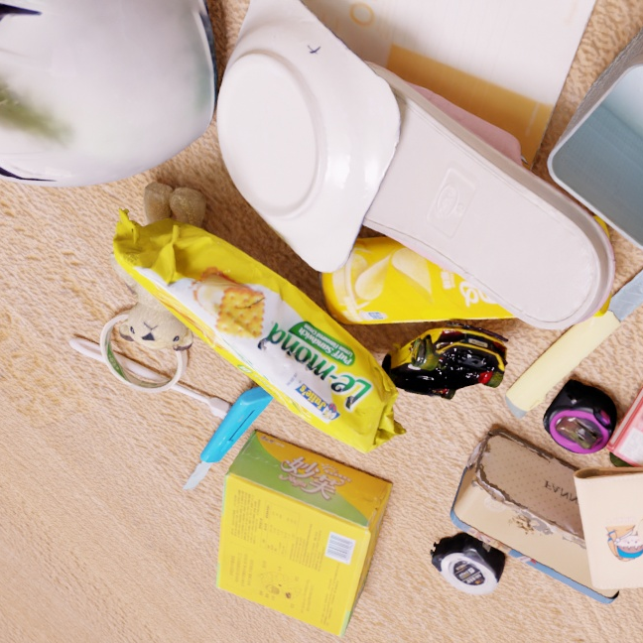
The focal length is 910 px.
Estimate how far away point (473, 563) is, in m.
0.917
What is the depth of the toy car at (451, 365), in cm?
74.1
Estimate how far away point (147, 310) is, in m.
0.746
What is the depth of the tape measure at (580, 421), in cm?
76.0
